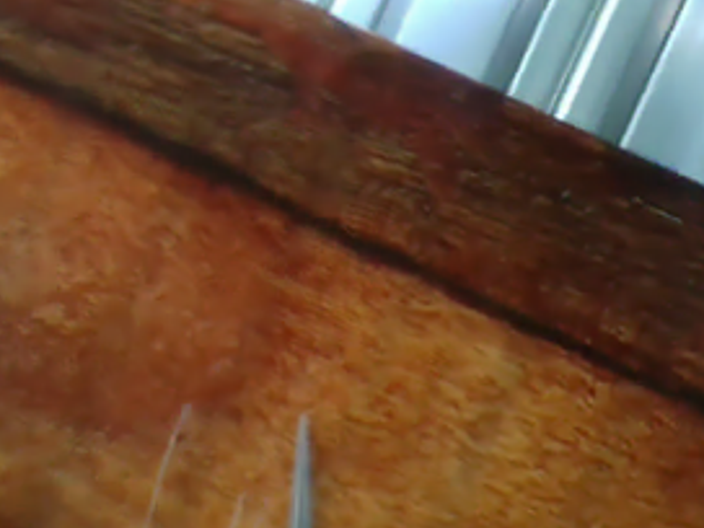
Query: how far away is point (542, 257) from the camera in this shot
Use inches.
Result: About 14.4 inches from the camera.
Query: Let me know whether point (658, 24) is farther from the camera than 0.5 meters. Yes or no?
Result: no
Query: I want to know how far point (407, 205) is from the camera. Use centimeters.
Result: Approximately 36.6 centimeters.
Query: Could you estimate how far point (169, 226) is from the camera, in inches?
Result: It's roughly 14.3 inches from the lens.
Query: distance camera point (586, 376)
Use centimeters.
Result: Estimated at 36.7 centimeters.
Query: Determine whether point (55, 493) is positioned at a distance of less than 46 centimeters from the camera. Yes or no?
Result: yes
